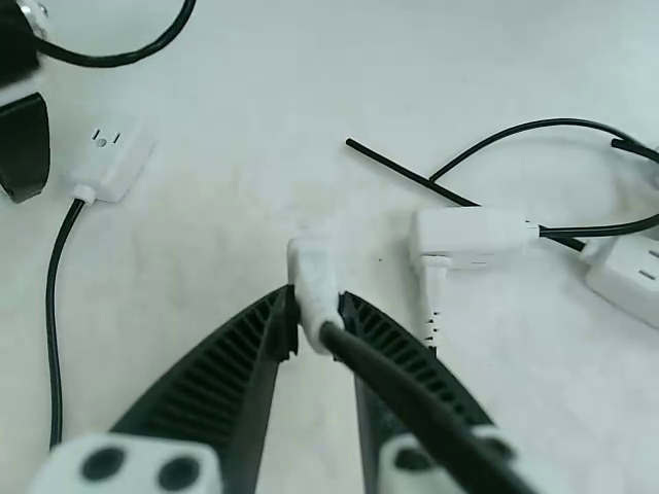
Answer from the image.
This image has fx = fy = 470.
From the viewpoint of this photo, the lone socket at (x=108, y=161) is 25.9 centimetres away.
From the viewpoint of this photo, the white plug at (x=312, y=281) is 13.6 centimetres away.
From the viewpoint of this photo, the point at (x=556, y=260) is 22.8 centimetres away.
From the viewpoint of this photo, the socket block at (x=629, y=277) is 20.2 centimetres away.
